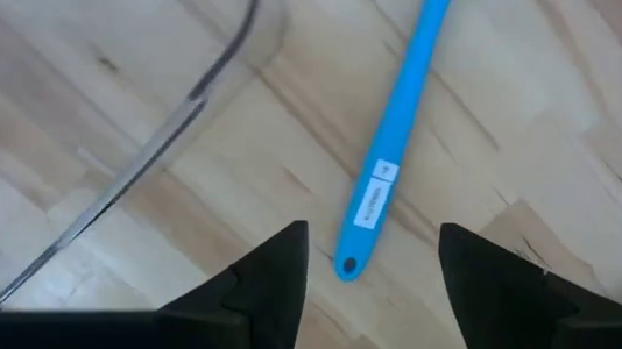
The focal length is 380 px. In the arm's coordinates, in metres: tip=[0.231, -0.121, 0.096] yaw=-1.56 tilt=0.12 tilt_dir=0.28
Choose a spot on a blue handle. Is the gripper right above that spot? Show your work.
Blue handle: at (374, 186)
Where the gripper would land: (365, 162)
Gap right in the picture ≈ 0.005 m
Gap up in the picture ≈ -0.013 m
Picture right, in the arm's axes = (cos(yaw), sin(yaw)) = (cos(-1.56), sin(-1.56)) = (0.011, -1.000)
Picture up, in the arm's axes = (-sin(yaw), cos(yaw)) = (1.000, 0.011)
Move = gap right * picture right + gap up * picture up = 0.005 * (0.011, -1.000) + (-0.013) * (1.000, 0.011) = (-0.013, -0.005) m
Goal = tip + move = (0.231, -0.121) + (-0.013, -0.005) = (0.218, -0.126) m
Length of the move = sqrt((-0.013)^2 + (-0.005)^2) = 0.014 m
Lined up (within 0.02 m)? 0.014 < 0.02, so yes
